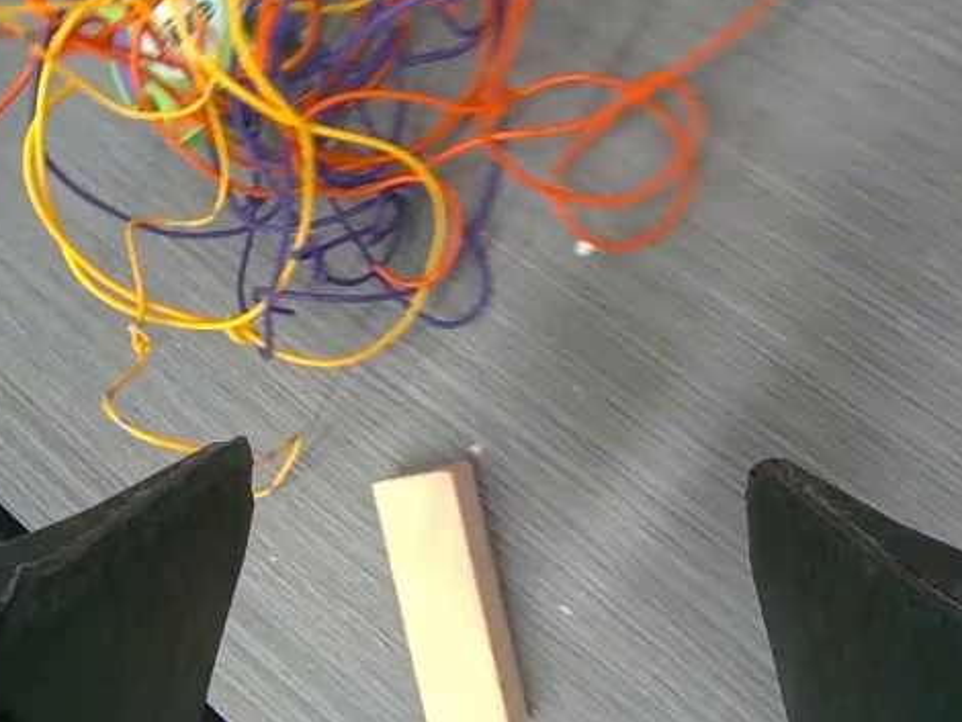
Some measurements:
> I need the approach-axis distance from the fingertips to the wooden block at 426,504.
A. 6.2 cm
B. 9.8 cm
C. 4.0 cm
C
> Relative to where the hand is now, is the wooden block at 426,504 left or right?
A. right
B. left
B
